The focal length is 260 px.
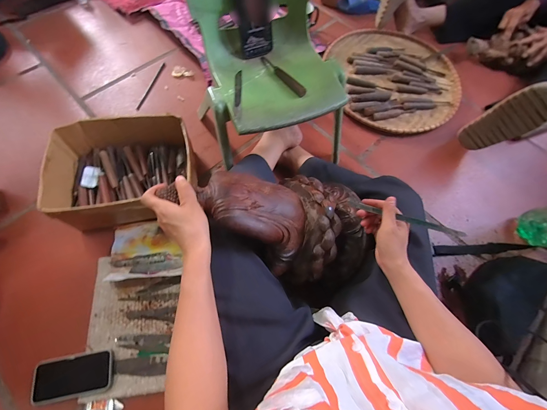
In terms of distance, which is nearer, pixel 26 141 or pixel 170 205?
pixel 170 205

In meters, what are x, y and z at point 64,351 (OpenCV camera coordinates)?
(-0.462, 0.324, 0.584)

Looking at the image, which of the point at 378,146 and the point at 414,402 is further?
the point at 378,146

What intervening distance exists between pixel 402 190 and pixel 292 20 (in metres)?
0.472

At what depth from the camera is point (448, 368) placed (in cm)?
36.3

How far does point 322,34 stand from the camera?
1.051 meters

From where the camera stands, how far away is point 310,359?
329mm

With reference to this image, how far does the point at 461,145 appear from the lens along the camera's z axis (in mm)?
836

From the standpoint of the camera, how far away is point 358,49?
100.9 centimetres

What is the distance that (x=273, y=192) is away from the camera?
488 mm

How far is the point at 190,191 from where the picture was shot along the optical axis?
0.401 meters

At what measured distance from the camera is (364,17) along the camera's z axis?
42.88 inches

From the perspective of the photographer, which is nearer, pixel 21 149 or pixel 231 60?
pixel 231 60

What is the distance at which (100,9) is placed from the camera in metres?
1.023

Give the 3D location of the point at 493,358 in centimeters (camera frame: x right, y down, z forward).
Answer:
(30.4, 21.3, 36.5)

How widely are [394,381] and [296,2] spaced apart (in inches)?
28.60

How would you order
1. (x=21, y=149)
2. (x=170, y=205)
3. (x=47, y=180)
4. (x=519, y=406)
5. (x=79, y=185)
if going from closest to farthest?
(x=519, y=406), (x=170, y=205), (x=47, y=180), (x=79, y=185), (x=21, y=149)

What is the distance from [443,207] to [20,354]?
3.657ft

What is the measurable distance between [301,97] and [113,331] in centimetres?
68.1

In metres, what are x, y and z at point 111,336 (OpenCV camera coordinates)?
(-0.370, 0.301, 0.603)

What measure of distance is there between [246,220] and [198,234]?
0.078 meters

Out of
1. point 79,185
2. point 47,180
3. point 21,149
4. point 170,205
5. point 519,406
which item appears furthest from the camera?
point 21,149

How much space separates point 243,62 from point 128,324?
681 millimetres
